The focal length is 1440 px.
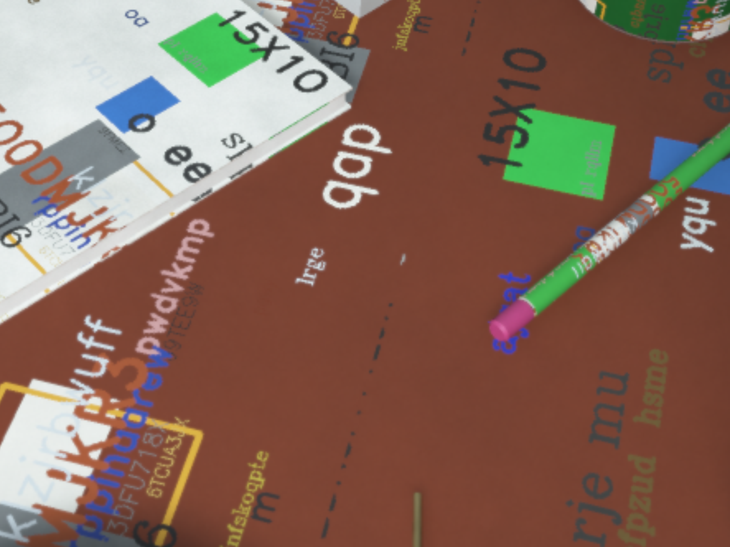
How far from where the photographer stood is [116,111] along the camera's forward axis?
51.6 cm

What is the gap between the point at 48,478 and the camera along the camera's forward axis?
43.2 centimetres

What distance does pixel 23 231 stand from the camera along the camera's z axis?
47.8 cm

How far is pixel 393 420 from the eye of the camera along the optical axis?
0.452 meters

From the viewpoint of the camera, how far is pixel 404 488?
1.435 ft

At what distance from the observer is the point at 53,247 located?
474mm

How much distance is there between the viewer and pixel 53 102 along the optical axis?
1.697 ft

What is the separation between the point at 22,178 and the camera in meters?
0.493

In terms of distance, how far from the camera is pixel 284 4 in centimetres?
57.5
